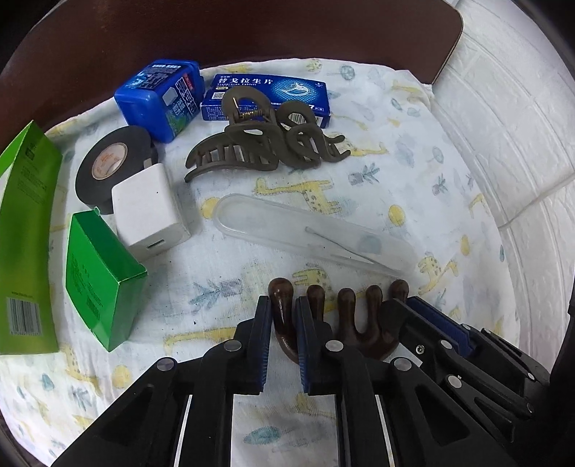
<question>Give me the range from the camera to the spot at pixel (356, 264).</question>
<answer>approximately 13.8 centimetres</answer>
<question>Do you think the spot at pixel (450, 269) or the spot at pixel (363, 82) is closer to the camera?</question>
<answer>the spot at pixel (450, 269)</answer>
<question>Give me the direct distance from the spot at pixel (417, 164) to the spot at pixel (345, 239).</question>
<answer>approximately 11.9 centimetres</answer>
